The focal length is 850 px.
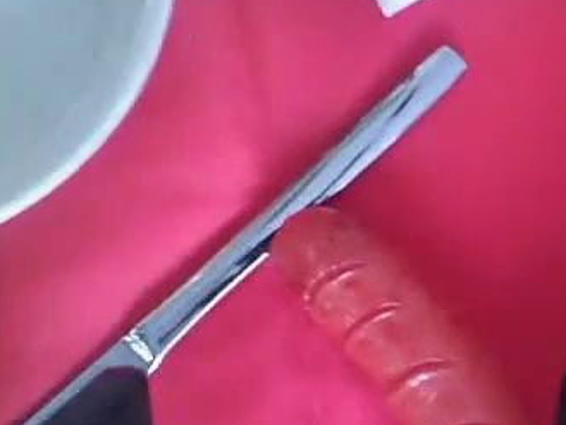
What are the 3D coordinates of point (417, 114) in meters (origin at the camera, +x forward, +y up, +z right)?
(0.221, 0.026, 0.035)

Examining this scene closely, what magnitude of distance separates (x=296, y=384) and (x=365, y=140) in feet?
0.215

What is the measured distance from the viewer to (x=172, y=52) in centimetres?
23.1

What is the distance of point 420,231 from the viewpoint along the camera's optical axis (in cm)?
21.9

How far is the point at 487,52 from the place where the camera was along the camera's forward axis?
22.3cm

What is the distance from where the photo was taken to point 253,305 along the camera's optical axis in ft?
0.722

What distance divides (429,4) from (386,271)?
0.077 m

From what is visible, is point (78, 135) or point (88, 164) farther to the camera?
point (88, 164)

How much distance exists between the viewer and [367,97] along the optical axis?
0.225m

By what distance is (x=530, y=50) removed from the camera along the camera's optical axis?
22.1 centimetres

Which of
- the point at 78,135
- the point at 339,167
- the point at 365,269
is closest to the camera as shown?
the point at 78,135

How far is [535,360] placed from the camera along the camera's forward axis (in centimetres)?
21.1

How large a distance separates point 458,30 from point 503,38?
0.012m

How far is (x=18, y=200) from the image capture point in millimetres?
173

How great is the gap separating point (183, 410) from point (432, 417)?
65 mm

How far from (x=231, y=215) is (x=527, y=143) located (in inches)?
3.15

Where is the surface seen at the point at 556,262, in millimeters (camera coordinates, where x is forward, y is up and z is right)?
(213, -13, 70)

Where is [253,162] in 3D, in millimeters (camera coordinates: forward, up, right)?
(225, 13, -8)

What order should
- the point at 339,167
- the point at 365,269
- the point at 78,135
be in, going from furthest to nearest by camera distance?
the point at 339,167 > the point at 365,269 > the point at 78,135

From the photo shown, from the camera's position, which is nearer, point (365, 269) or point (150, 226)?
point (365, 269)

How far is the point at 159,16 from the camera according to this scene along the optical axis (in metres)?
0.179

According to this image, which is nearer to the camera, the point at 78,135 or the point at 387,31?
the point at 78,135

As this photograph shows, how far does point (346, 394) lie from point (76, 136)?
9.3 centimetres
